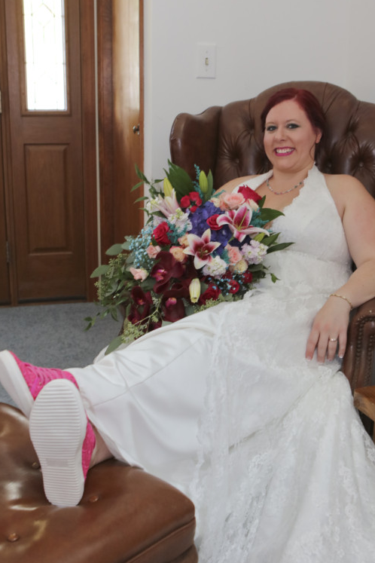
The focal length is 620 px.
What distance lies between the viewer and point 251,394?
155cm

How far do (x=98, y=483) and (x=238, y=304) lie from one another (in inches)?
23.7

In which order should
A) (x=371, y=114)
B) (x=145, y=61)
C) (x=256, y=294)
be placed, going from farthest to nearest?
(x=145, y=61) → (x=371, y=114) → (x=256, y=294)

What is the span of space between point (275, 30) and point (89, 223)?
159cm

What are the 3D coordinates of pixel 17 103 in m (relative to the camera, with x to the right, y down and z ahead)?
(-0.94, -0.98, 3.43)

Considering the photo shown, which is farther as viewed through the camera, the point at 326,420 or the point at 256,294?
the point at 256,294

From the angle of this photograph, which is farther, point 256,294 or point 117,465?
point 256,294

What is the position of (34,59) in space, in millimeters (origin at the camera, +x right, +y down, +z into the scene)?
(-841, -1221, 3407)

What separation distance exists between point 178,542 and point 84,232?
268cm

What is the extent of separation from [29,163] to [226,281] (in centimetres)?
216

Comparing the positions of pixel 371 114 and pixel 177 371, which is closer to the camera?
pixel 177 371

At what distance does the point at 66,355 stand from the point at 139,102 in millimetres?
1222

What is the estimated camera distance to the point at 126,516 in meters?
1.16

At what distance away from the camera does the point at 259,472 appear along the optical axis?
1.51 metres

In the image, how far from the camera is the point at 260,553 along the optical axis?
1.40 m

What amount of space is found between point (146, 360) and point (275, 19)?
1.82 m

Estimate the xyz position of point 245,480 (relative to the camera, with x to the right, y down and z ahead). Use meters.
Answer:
(0.14, 0.48, 1.50)

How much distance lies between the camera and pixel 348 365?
63.6 inches

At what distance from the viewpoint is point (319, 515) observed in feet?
4.55

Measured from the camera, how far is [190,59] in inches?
102

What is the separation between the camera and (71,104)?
11.4 feet

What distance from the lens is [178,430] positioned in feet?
4.88

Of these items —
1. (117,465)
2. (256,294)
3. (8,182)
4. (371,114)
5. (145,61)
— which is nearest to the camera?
(117,465)
